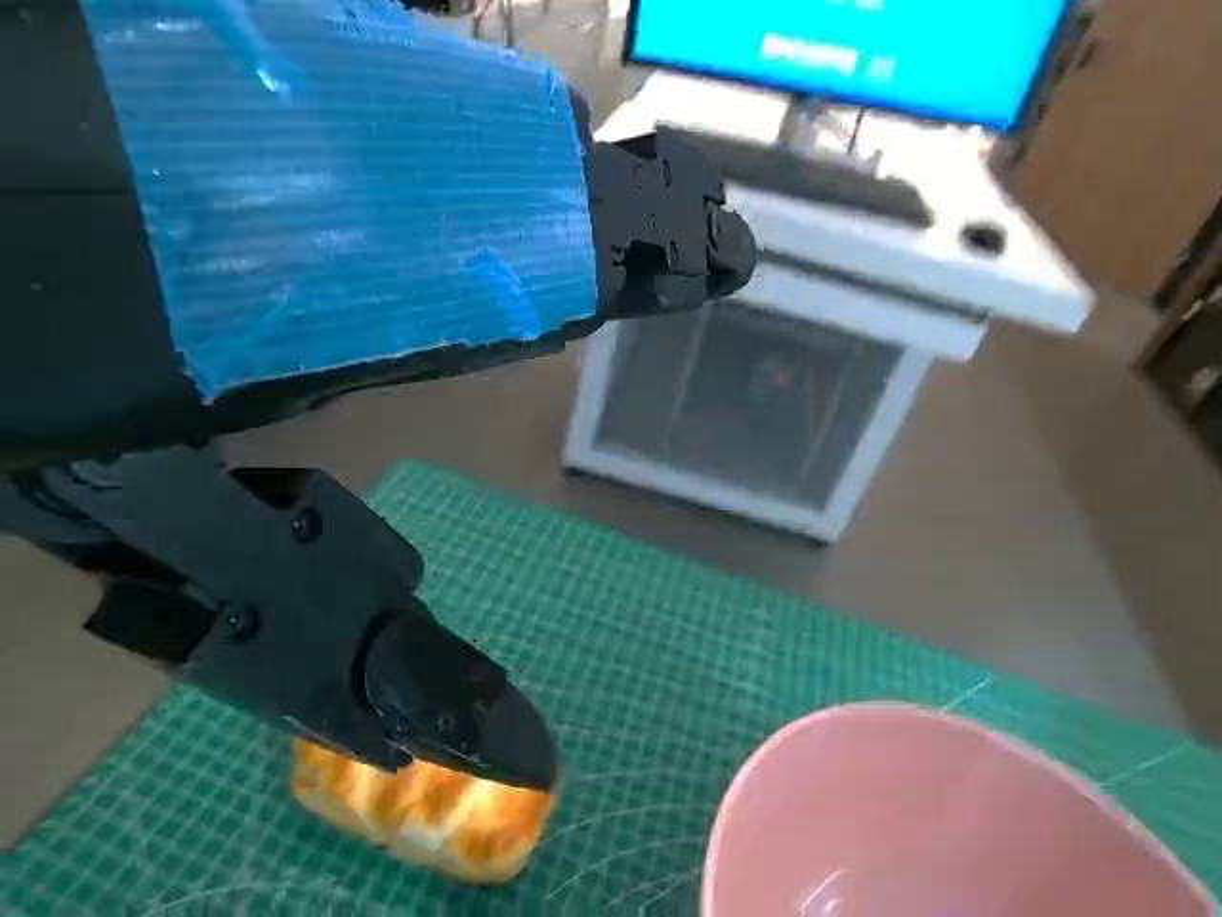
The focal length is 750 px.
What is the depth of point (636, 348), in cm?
140.3
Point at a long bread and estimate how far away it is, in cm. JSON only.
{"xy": [430, 820], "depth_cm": 28.5}
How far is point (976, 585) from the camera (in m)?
1.71
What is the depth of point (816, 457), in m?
1.42
